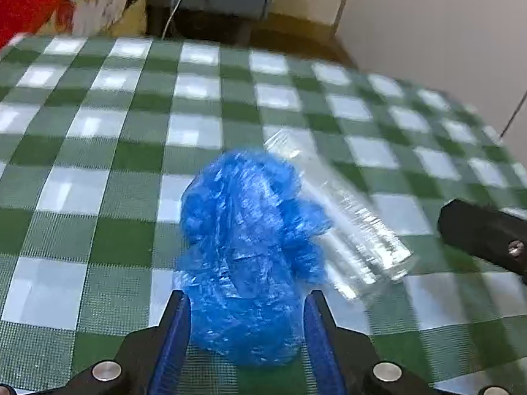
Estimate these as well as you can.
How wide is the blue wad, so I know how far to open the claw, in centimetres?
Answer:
About 5.6 cm
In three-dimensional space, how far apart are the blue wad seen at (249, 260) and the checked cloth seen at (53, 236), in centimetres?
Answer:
About 9.1 cm
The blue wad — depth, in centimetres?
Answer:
About 12.4 cm
